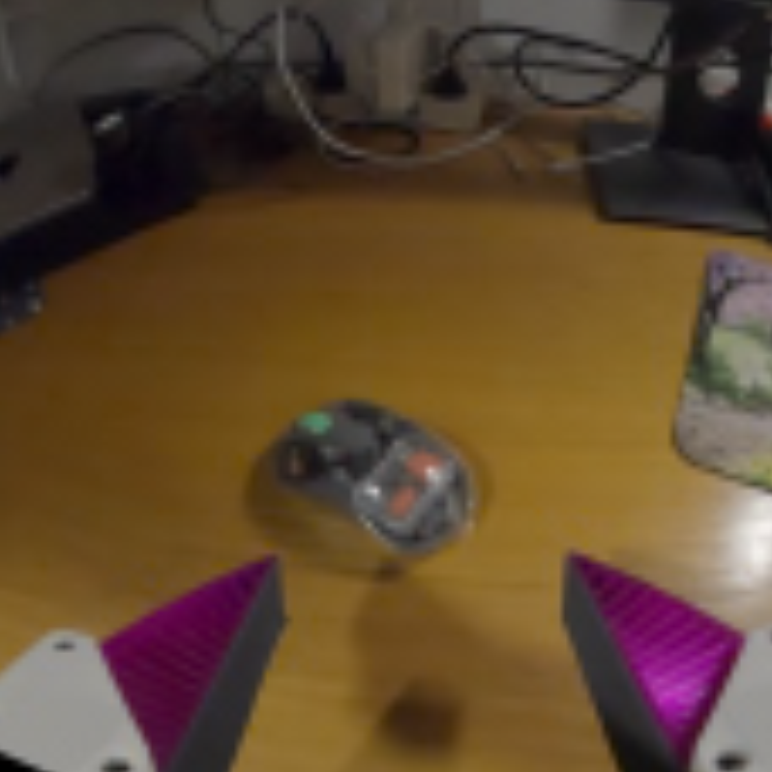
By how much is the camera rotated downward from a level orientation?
48°
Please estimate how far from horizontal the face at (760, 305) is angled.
0°
